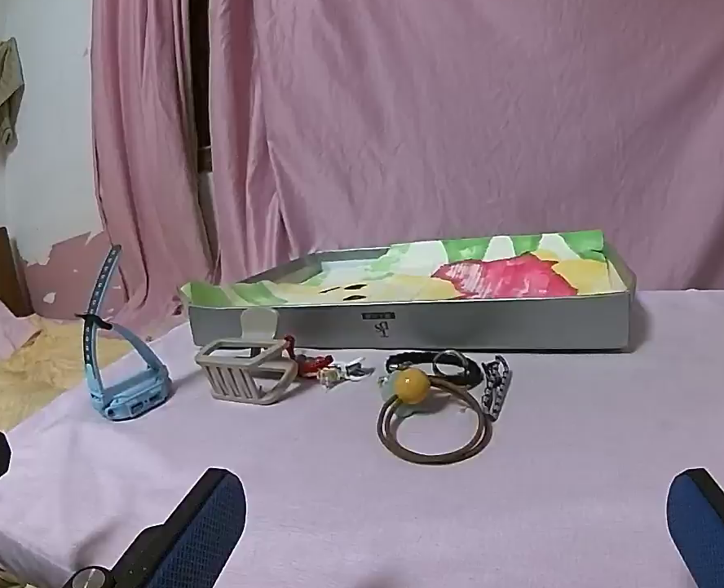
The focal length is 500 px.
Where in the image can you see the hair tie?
[436, 429]

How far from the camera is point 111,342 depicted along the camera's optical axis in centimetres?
167.4

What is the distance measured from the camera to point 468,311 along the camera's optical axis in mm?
306

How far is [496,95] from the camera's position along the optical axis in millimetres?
1082

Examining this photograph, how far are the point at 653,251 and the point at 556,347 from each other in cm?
88.7

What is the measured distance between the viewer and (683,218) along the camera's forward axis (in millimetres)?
954

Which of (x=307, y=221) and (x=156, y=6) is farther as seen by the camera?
(x=156, y=6)

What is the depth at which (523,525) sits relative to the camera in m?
0.157

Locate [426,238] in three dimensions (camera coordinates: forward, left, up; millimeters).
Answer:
(1163, -148, 130)

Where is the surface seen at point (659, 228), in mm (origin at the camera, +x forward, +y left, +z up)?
(984, -662, 159)

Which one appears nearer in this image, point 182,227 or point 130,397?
point 130,397

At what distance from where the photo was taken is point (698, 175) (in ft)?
3.049

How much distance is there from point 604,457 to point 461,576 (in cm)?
8.9

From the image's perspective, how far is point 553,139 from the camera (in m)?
1.054

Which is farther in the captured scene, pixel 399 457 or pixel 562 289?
pixel 562 289

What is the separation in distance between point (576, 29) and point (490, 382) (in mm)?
1079

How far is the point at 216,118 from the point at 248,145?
0.418ft

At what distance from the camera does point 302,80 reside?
1.179 meters
